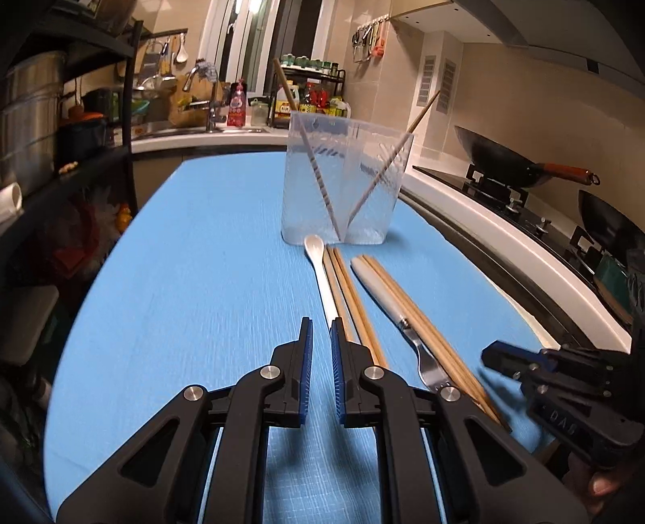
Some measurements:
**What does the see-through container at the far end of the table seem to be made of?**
It seems to be made of clear plastic.

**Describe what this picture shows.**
A black two-fingered gripper reaches over a blue-topped table in a kitchen, where a spoon, a fork and several chopsticks lie near a clear container holding two more chopsticks.

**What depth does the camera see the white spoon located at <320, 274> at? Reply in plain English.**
Around 24.5 centimeters.

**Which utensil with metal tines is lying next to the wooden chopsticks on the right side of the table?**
Fork

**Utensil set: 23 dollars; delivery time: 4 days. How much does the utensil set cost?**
23 dollars

